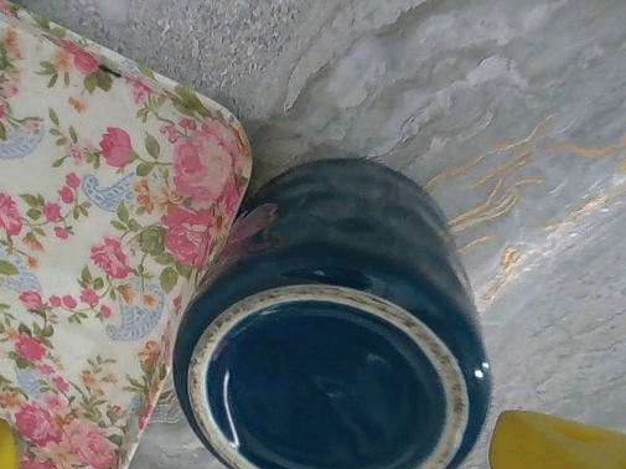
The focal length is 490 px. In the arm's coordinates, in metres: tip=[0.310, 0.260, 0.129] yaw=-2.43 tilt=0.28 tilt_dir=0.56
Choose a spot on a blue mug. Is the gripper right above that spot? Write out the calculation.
Blue mug: pixel (331, 372)
Where the gripper would land: (285, 354)
Gap right in the image ~ 0.010 m
Gap up in the image ~ -0.005 m
Image right, in the arm's axes = (cos(yaw), sin(yaw)) = (cos(-2.43), sin(-2.43)) = (-0.757, -0.653)
Image up, in the arm's axes = (-sin(yaw), cos(yaw)) = (0.653, -0.757)
Move = gap right * image right + gap up * image up = 0.010 * (-0.757, -0.653) + (-0.005) * (0.653, -0.757) = (-0.011, -0.003) m
Goal = tip + move = (0.310, 0.260) + (-0.011, -0.003) = (0.299, 0.257) m
Length of the move = sqrt((-0.011)**2 + (-0.003)**2) = 0.011 m
Lined up (within 0.02 m)? 0.011 < 0.02, so yes
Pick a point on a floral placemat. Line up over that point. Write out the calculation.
Floral placemat: pixel (67, 181)
Where the gripper would land: (285, 354)
Gap right in the image ~ -0.110 m
Gap up in the image ~ 0.020 m
Image right, in the arm's axes = (cos(yaw), sin(yaw)) = (cos(-2.43), sin(-2.43)) = (-0.757, -0.653)
Image up, in the arm's axes = (-sin(yaw), cos(yaw)) = (0.653, -0.757)
Move = gap right * image right + gap up * image up = -0.110 * (-0.757, -0.653) + 0.020 * (0.653, -0.757) = (0.096, 0.057) m
Goal = tip + move = (0.310, 0.260) + (0.096, 0.057) = (0.406, 0.317) m
Length of the move = sqrt(0.096**2 + 0.057**2) = 0.112 m
Already lined up (within 0.02 m)? 0.112 >= 0.02, so no
